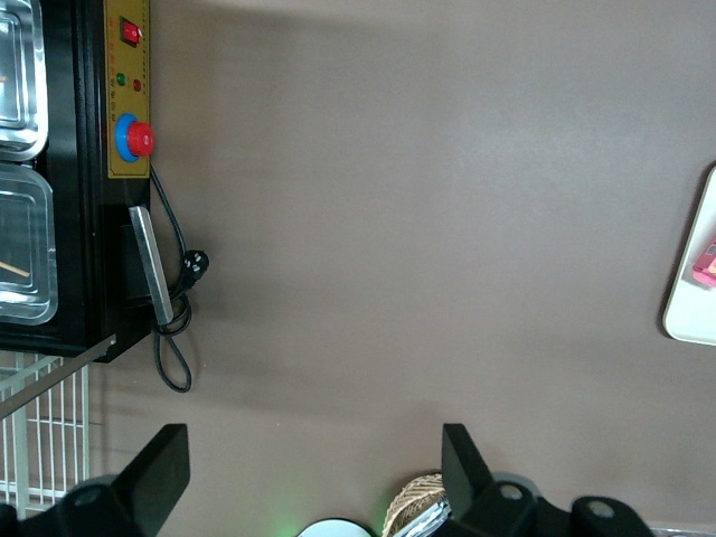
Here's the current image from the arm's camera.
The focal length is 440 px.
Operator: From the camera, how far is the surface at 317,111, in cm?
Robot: That's 55.8 centimeters.
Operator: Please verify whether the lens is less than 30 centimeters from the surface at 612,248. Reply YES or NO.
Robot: NO
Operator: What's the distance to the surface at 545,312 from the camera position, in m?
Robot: Approximately 0.608 meters.
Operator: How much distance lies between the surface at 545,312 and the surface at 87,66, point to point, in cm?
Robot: It comes to 62.0 centimeters.
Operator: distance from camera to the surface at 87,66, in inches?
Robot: It's roughly 17.1 inches from the lens.
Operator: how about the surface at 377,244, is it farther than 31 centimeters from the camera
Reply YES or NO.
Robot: YES
